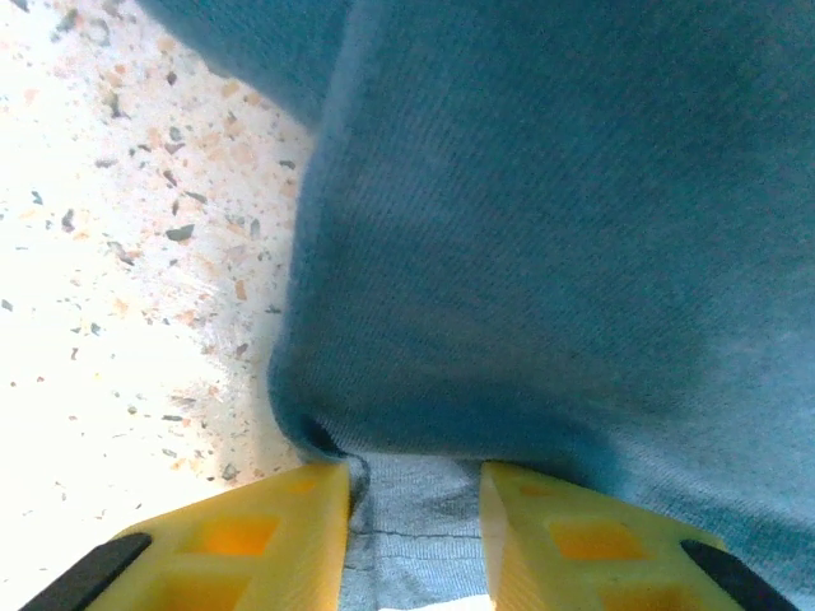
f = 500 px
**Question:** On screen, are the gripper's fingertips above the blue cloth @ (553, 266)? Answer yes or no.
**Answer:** no

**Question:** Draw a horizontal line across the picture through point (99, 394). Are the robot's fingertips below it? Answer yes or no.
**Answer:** yes

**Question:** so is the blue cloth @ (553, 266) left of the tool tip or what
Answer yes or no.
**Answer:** no

